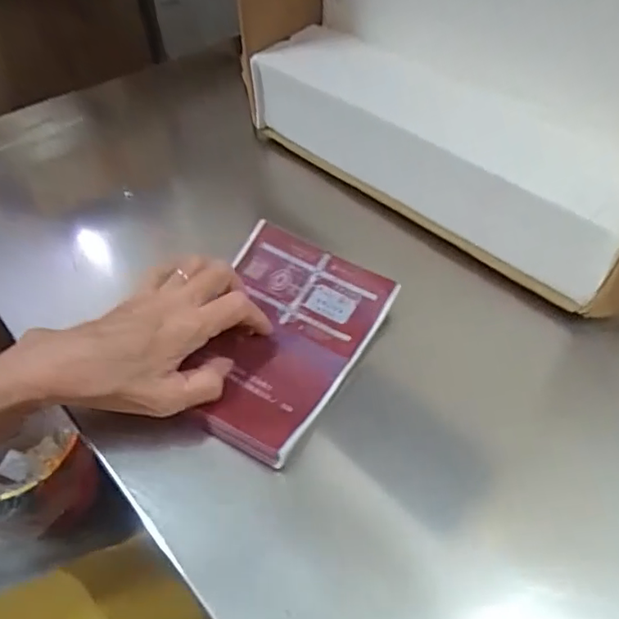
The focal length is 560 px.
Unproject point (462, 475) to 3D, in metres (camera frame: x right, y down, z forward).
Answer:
(0.213, 0.231, 0.776)

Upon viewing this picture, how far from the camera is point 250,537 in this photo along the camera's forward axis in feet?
2.914

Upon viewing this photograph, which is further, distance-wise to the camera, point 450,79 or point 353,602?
point 353,602

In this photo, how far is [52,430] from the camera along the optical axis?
1034 millimetres

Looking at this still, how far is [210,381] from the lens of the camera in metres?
0.352

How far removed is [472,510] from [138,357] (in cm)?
60.4

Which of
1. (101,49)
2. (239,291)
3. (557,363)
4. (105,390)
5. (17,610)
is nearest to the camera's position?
(105,390)

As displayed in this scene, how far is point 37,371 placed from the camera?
12.63 inches

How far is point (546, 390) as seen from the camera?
1.872 ft

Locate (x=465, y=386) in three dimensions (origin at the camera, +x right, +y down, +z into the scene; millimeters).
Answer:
(208, 102, 742)

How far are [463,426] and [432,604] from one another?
0.253m

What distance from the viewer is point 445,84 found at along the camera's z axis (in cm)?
49.8

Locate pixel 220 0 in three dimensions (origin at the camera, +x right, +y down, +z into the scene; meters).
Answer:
(-0.133, -0.462, 0.831)

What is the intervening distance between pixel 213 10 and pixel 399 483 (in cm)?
78.3

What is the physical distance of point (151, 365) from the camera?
0.332 m

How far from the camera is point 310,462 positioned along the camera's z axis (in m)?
0.898

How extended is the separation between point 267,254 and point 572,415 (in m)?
0.336

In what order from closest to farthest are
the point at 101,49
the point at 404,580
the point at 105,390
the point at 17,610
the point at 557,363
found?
1. the point at 105,390
2. the point at 17,610
3. the point at 557,363
4. the point at 101,49
5. the point at 404,580

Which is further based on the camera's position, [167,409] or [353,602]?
[353,602]

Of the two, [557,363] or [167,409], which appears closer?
[167,409]

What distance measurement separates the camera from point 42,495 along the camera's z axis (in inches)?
37.75

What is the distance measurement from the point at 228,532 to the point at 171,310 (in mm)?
651

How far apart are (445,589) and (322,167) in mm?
603
